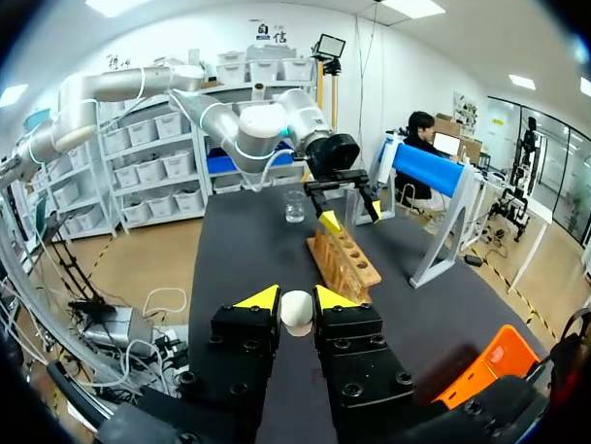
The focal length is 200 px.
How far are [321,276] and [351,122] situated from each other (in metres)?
2.62

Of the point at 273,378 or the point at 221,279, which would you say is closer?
the point at 273,378

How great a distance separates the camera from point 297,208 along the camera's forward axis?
625 mm

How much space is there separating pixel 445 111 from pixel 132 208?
523.0 cm

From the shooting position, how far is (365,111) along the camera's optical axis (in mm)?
2467

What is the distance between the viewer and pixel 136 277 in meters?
1.35

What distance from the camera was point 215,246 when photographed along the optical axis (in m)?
0.55

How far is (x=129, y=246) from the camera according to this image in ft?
5.56

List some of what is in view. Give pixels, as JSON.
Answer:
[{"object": "beaker", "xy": [294, 208]}, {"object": "small white round stopper", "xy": [296, 310]}]

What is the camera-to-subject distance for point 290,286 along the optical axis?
42.7cm

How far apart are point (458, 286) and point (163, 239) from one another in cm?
230.8

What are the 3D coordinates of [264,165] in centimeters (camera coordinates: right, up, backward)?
(-7.7, 13.8, -48.7)

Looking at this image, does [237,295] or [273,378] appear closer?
[273,378]

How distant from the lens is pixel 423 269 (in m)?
0.37

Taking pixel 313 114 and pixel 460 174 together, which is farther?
pixel 313 114

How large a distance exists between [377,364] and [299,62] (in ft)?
6.98

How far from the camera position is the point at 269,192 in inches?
33.49

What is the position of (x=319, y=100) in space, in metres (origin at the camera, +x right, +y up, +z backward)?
(0.225, 1.134, -1.671)
